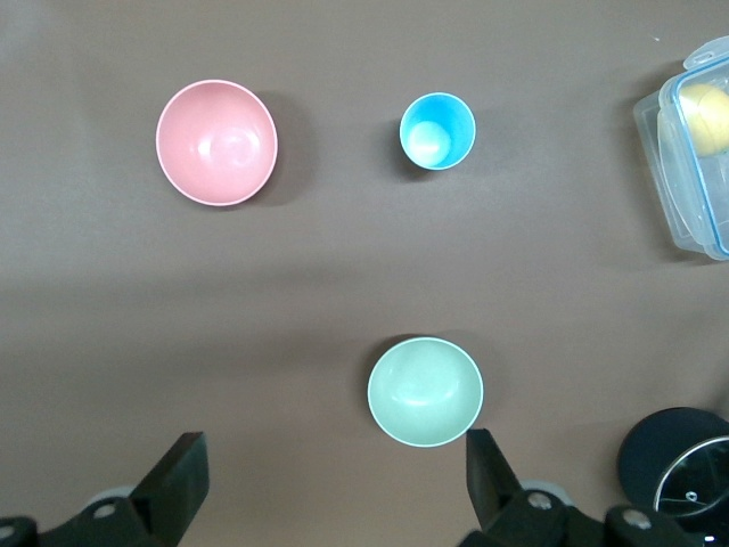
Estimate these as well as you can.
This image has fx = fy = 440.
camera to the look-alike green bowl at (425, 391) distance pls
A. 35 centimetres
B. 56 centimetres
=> B.
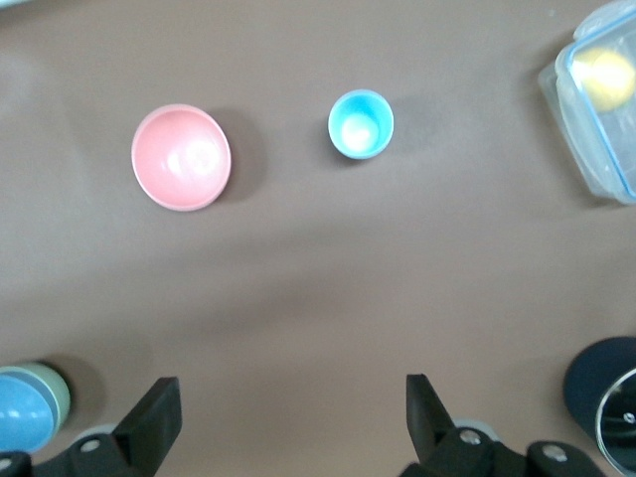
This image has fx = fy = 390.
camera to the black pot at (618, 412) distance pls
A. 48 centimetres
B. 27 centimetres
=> A.
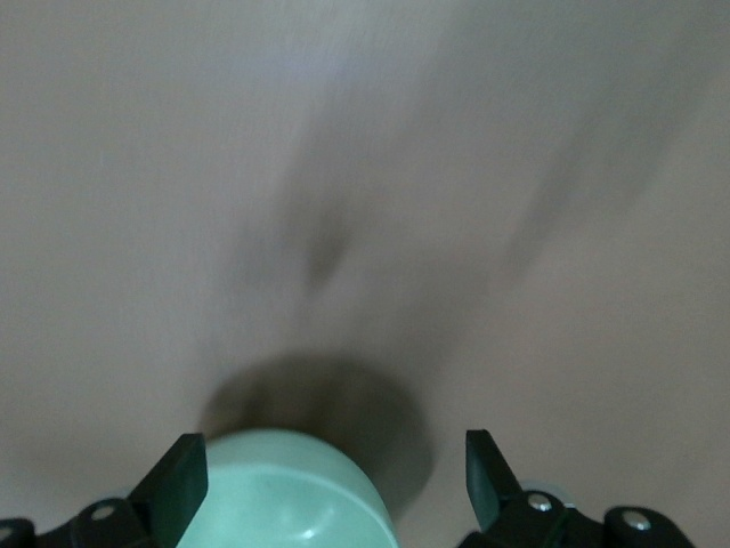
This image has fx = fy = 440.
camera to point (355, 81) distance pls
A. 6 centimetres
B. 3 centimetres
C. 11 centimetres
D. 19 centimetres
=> D.
